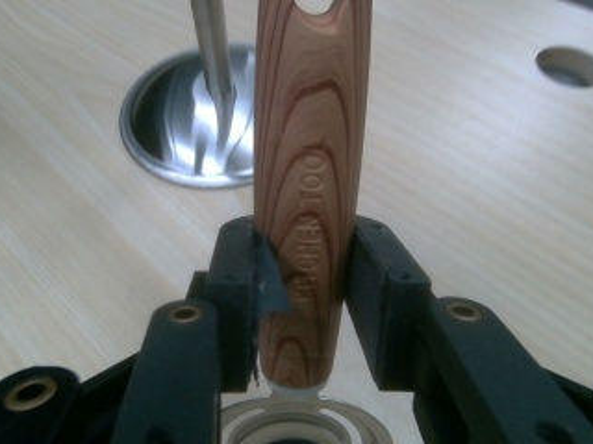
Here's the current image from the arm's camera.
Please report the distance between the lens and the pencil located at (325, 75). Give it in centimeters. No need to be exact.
not in view
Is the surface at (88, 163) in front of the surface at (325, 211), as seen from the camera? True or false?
false
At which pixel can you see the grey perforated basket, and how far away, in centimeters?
no grey perforated basket visible
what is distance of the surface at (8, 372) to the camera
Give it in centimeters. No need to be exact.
19 cm
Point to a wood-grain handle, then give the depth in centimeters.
(308, 174), 9 cm
